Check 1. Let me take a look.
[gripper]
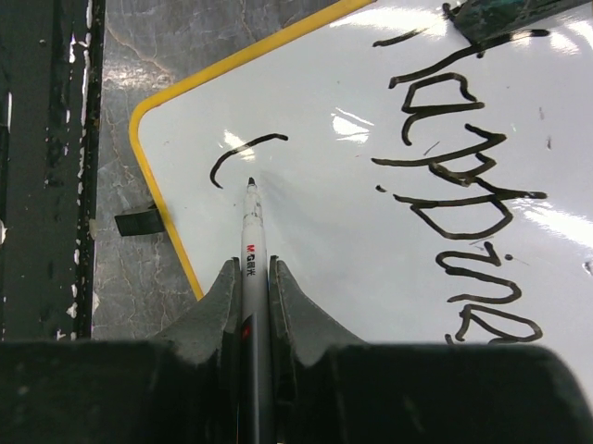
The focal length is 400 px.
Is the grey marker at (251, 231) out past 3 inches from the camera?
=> yes
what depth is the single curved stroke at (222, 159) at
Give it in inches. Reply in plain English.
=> Roughly 8.0 inches.
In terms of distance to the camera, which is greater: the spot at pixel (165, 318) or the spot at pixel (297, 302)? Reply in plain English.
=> Probably the spot at pixel (165, 318).
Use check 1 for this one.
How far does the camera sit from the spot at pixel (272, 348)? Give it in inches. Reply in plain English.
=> Around 4.1 inches.
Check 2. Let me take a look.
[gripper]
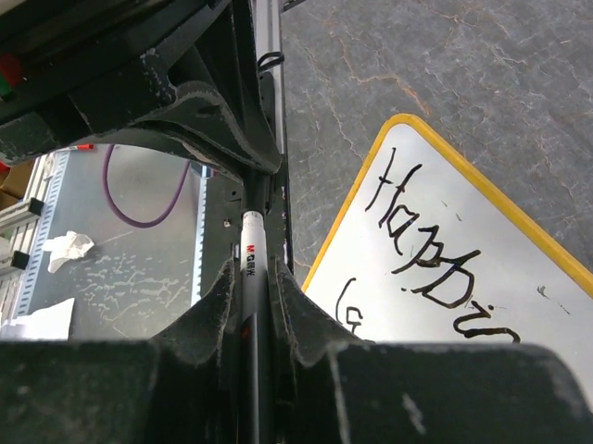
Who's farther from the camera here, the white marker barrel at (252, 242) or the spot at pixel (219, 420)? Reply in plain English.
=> The white marker barrel at (252, 242), by depth.
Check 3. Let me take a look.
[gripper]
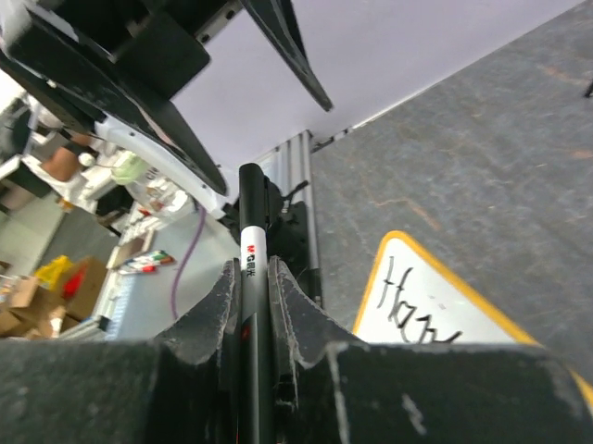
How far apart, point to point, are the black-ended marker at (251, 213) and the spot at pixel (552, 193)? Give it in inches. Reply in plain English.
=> approx 16.2 inches
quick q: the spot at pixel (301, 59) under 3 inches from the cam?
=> no
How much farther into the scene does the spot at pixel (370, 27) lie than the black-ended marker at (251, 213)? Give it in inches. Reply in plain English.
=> It's 19.9 inches farther away.
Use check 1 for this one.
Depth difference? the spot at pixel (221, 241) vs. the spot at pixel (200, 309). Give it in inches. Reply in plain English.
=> Around 4.9 inches, I think.
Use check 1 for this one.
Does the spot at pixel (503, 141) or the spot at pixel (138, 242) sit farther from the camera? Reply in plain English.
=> Looks like the spot at pixel (138, 242).
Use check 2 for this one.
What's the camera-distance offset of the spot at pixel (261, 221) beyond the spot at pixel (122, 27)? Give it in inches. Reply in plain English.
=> By about 3.4 inches.
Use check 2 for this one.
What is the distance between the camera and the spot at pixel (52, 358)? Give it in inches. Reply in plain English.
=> Roughly 1.3 inches.
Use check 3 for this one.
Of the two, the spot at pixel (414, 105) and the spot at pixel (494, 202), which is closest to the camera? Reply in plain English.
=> The spot at pixel (494, 202), it seems.
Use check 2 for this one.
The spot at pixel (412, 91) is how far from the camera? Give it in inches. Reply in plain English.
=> Looks like 17.9 inches.
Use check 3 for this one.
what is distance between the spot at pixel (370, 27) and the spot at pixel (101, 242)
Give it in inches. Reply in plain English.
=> Around 127.6 inches, point to point.
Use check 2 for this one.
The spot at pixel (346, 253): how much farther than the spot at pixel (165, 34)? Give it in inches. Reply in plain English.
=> by 8.9 inches
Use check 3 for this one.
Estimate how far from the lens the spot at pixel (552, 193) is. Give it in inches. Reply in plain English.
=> Close to 17.9 inches.
